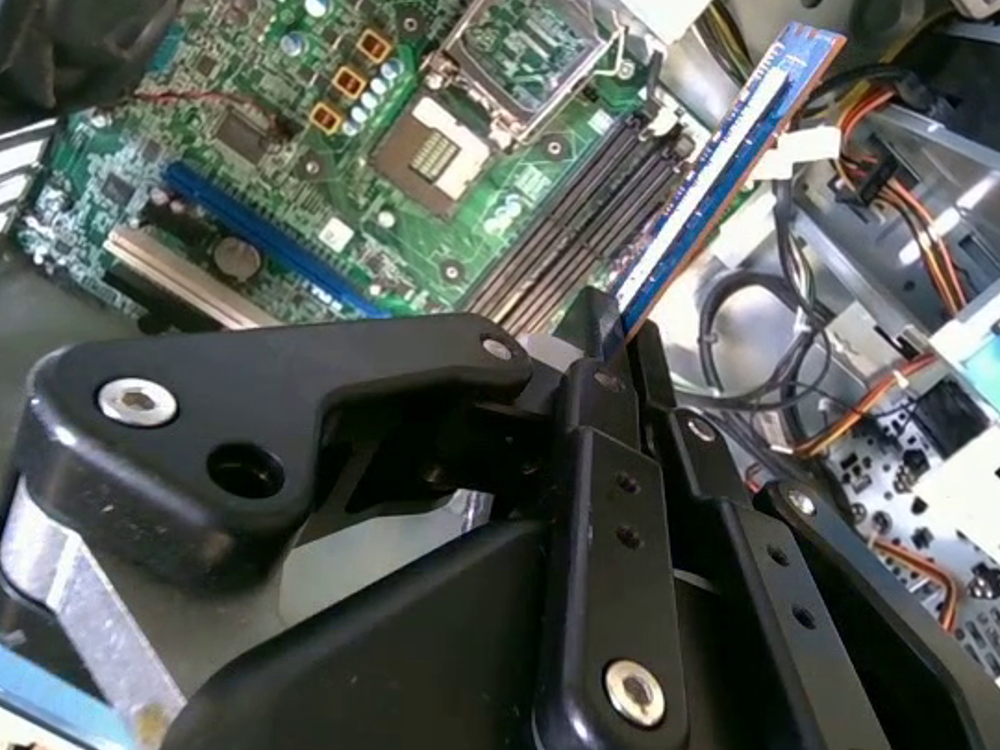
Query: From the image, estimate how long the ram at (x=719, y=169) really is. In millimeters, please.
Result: Physically, the ram at (x=719, y=169) is about 66 mm in length.
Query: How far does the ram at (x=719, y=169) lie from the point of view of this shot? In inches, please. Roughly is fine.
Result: The ram at (x=719, y=169) lies at roughly 6 in from the camera.
